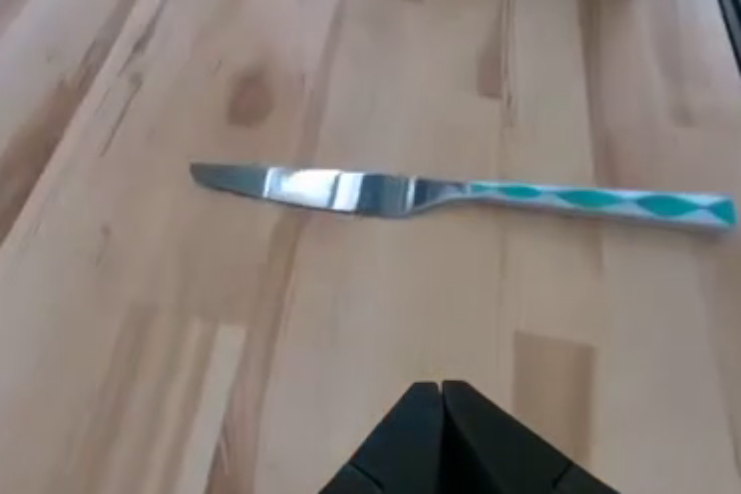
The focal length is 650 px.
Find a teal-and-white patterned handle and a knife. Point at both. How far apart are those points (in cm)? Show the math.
Teal-and-white patterned handle: at (672, 208), depth ≈ 27.7 cm
Knife: at (345, 192), depth ≈ 25.9 cm
Gap in the image plane ≈ 14.0 cm
Depth gap = 27.7 - 25.9 = 1.8 cm
Distance = √(gap in the image plane² + depth gap²) = √(14.0² + 1.8²) = 14.1 cm
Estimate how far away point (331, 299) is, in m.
0.232
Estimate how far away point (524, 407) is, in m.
0.223
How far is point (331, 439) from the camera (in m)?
0.205
